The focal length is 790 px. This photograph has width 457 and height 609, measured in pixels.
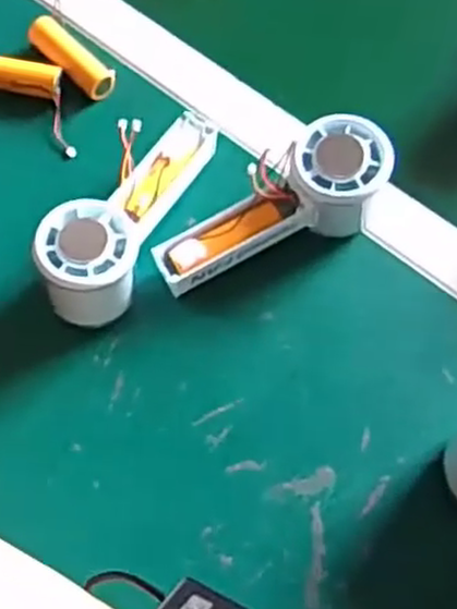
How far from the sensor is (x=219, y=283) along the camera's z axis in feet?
1.610

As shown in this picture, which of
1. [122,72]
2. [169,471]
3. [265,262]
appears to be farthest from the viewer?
[122,72]

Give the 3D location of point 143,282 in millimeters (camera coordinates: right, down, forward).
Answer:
(-53, -14, 486)

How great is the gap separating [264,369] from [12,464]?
158mm

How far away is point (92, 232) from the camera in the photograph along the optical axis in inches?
17.39

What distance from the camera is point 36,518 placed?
1.462 feet

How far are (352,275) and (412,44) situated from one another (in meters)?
0.197

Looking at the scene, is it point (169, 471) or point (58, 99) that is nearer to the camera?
point (169, 471)

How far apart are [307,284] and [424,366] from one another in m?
0.086

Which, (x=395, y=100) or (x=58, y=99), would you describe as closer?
(x=58, y=99)

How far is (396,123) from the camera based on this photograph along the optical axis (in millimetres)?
596

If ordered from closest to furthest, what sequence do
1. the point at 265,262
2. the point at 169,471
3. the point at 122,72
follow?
1. the point at 169,471
2. the point at 265,262
3. the point at 122,72

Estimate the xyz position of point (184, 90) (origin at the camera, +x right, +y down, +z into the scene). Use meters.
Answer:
(-0.031, -0.150, 0.548)

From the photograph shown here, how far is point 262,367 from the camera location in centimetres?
47.5

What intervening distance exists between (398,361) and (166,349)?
0.462ft

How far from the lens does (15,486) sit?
1.481 feet

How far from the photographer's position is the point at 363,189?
45.7cm

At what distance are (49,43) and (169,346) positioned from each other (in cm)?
23.4

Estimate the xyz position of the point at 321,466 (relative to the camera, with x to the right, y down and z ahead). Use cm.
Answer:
(5.2, 9.2, 45.7)

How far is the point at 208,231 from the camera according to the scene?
477 mm

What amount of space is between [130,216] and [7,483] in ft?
0.560

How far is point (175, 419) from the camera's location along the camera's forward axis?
18.23 inches
